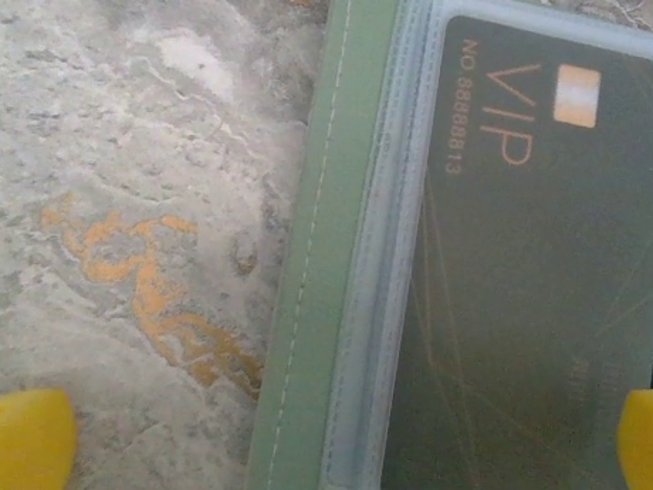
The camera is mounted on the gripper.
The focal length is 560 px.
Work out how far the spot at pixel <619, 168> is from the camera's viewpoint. 10.1cm
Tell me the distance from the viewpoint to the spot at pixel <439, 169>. 9.7cm
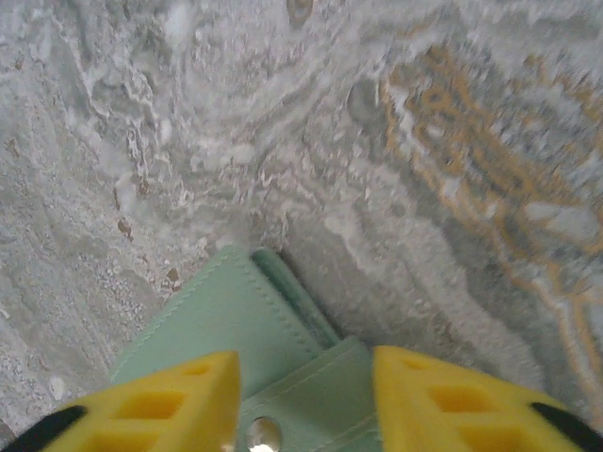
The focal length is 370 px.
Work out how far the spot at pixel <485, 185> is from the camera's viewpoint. 10.3cm
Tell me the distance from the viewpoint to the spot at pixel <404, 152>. 11.3cm
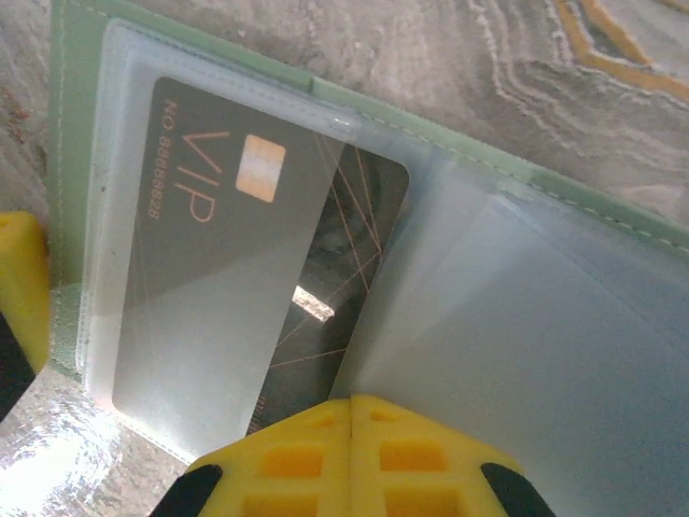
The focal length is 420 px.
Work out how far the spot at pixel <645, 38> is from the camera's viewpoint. 6.4cm
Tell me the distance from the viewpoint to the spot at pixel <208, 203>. 9.4cm
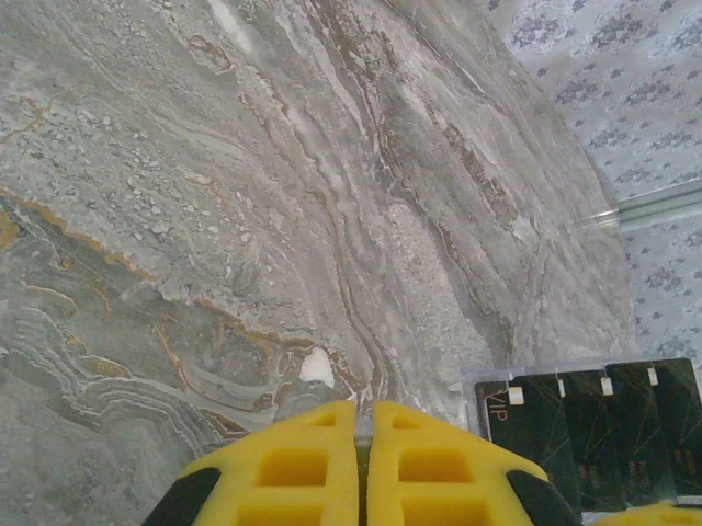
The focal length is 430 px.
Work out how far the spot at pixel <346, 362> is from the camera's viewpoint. 22.4cm
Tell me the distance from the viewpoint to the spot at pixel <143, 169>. 17.1cm
